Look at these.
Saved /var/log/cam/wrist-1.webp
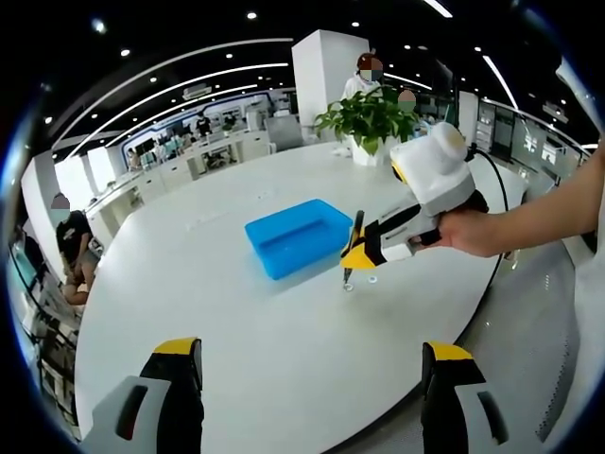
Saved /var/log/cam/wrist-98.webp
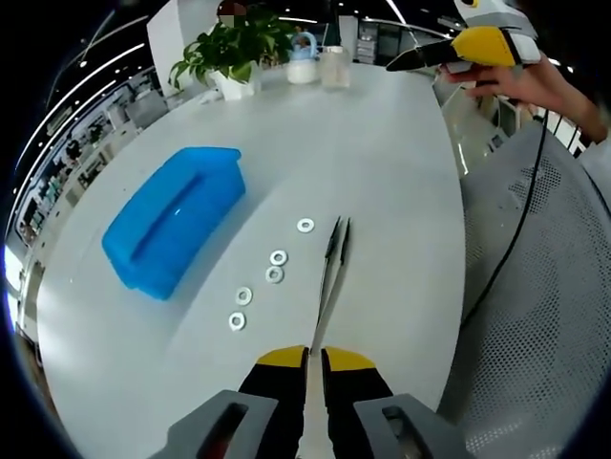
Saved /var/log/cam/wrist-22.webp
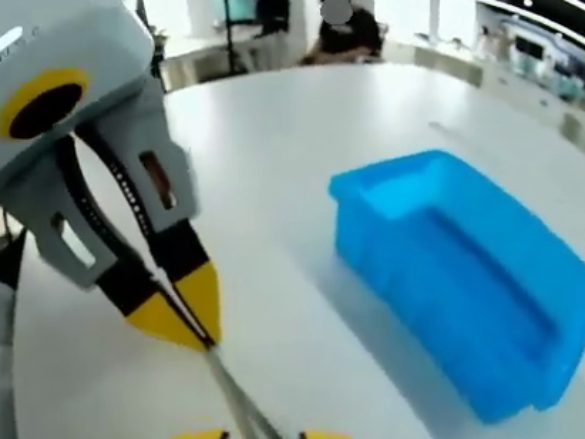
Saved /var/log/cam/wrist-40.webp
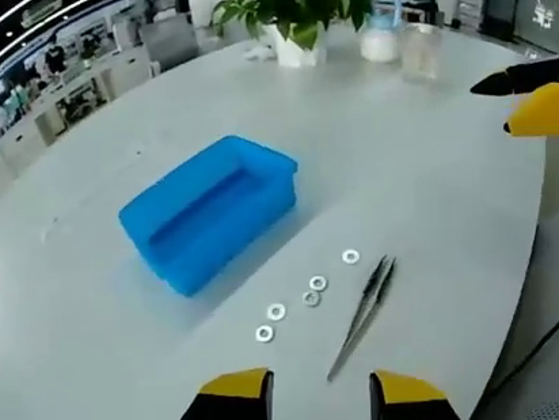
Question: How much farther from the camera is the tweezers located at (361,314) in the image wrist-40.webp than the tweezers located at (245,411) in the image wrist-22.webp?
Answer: 9.2 centimeters

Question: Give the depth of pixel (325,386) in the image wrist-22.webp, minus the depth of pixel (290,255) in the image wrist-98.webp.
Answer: -4.0 centimeters

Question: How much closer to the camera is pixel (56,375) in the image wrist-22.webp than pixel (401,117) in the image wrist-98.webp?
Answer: 21.3 centimeters

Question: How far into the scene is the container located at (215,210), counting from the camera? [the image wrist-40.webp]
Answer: 33.1 centimeters

